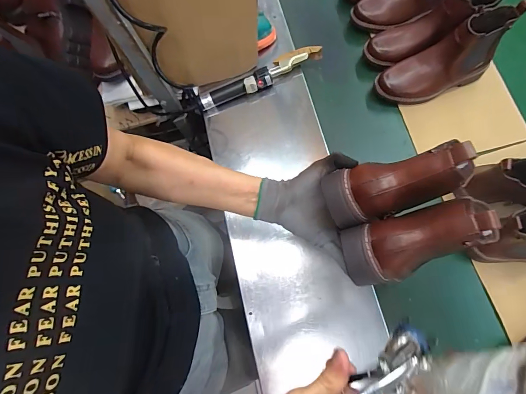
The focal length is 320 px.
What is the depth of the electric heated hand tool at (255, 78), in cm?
67.8
